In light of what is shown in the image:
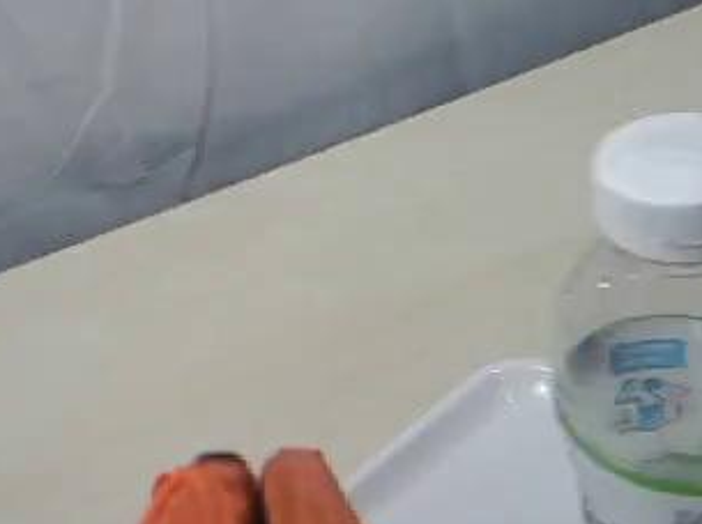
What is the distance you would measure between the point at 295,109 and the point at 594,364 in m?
0.516

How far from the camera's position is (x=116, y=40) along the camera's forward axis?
2.342 feet

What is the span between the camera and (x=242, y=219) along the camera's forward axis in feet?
2.307

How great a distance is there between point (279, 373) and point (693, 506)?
0.293 metres

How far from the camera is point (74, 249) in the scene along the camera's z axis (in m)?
0.701

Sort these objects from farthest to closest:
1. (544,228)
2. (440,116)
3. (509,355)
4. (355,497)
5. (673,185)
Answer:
1. (440,116)
2. (544,228)
3. (509,355)
4. (355,497)
5. (673,185)

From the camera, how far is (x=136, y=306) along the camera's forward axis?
0.646 meters

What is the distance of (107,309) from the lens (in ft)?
2.124

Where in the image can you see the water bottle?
(680, 428)

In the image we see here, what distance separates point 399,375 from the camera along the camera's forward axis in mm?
574

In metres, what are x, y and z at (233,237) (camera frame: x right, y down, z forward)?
(-0.072, -0.015, 0.689)

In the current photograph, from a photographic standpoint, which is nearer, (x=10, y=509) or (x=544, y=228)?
(x=10, y=509)

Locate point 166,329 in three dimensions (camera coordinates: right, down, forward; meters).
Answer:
(-0.103, 0.038, 0.626)

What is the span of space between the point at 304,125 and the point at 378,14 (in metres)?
0.093

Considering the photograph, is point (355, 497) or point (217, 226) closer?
point (355, 497)

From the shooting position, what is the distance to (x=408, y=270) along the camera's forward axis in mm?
638

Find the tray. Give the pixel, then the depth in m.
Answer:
[477,474], 0.520 m

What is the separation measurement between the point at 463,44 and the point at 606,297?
54.9 centimetres

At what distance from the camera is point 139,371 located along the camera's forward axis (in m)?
0.602
